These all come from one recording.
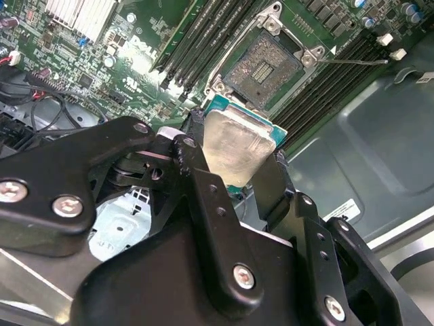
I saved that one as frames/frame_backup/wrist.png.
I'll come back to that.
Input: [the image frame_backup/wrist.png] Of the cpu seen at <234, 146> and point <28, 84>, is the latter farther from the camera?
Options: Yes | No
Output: Yes
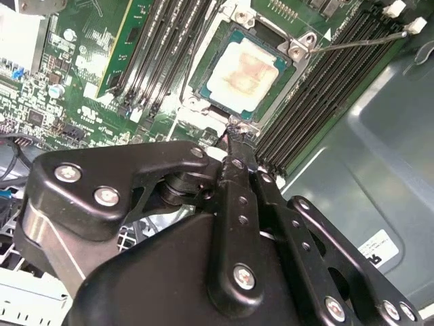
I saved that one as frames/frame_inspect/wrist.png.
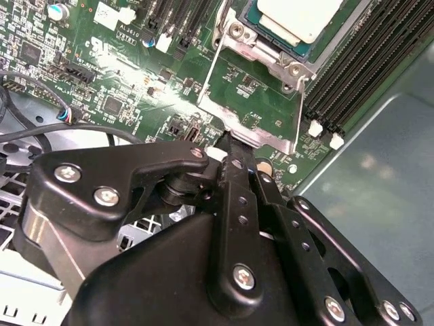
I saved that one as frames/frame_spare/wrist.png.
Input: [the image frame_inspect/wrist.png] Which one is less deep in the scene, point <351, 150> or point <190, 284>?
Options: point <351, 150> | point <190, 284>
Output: point <190, 284>
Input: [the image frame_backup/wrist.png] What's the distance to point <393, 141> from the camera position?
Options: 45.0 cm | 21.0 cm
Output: 21.0 cm
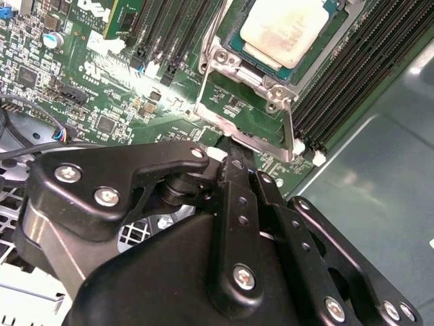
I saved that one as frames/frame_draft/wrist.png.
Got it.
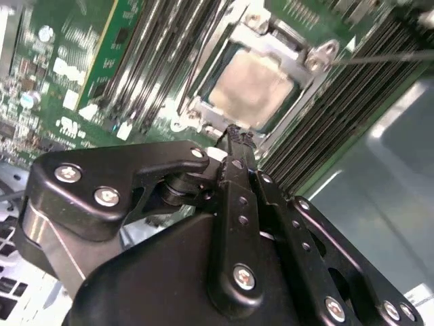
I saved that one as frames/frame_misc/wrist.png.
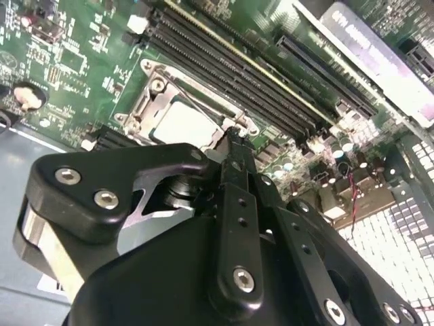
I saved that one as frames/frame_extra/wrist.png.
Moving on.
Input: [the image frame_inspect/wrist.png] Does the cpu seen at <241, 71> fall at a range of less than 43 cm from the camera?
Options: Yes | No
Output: Yes
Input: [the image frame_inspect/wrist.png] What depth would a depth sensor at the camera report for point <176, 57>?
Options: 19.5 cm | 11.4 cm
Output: 19.5 cm
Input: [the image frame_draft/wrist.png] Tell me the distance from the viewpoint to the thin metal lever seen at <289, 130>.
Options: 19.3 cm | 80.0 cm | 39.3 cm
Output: 19.3 cm
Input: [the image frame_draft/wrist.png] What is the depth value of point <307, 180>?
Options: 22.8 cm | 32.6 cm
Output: 22.8 cm
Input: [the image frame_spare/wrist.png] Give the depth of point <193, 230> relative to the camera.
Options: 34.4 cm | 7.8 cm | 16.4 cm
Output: 7.8 cm
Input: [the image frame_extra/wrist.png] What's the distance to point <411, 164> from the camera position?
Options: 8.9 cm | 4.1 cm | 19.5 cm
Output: 19.5 cm
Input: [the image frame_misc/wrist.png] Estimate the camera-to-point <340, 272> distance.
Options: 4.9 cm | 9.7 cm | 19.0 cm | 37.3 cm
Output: 9.7 cm
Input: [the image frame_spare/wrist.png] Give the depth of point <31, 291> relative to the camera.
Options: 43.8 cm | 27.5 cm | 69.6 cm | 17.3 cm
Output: 17.3 cm
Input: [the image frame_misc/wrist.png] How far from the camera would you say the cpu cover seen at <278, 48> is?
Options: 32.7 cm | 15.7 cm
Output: 15.7 cm
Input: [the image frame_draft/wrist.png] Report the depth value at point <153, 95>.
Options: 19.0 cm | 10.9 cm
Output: 19.0 cm
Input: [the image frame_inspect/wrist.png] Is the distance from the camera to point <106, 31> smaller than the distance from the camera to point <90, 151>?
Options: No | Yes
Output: No
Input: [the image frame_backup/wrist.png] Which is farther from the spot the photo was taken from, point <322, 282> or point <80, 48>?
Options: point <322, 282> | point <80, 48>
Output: point <80, 48>
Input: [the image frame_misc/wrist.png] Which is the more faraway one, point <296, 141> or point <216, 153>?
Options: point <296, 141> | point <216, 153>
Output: point <296, 141>
